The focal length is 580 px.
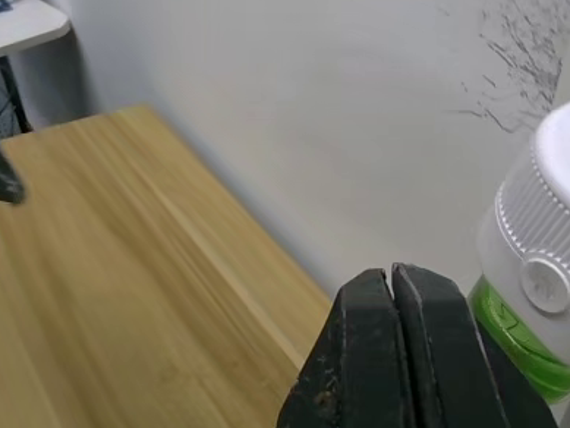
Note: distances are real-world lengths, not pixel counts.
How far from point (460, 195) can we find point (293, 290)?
193 mm

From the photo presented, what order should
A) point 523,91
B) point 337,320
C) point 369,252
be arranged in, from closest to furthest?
1. point 337,320
2. point 523,91
3. point 369,252

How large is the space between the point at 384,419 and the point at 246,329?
0.350 metres

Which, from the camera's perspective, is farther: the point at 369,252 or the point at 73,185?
the point at 73,185

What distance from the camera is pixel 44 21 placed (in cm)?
82.0

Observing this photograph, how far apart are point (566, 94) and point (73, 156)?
18.76 inches

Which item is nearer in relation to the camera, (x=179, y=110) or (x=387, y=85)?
(x=387, y=85)

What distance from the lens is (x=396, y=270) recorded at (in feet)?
0.276

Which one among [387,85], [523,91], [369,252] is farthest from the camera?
[369,252]

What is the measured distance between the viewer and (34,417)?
0.348m

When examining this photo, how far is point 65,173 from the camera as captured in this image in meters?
0.529

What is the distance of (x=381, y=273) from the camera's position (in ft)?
0.287

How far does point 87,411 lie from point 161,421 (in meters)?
0.046

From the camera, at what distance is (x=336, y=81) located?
12.73 inches

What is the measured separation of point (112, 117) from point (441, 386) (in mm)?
587

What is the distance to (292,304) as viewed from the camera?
1.382 feet

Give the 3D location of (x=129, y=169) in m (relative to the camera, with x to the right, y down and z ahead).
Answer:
(-0.141, -0.040, 0.538)

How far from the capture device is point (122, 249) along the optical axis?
0.459m

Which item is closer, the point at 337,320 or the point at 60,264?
the point at 337,320

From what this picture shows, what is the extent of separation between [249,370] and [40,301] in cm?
16.0

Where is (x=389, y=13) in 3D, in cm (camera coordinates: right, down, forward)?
(5.0, -9.5, 27.0)

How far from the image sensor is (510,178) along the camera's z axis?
127 mm

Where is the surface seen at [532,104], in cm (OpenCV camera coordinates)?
(9.8, -4.3, 21.7)
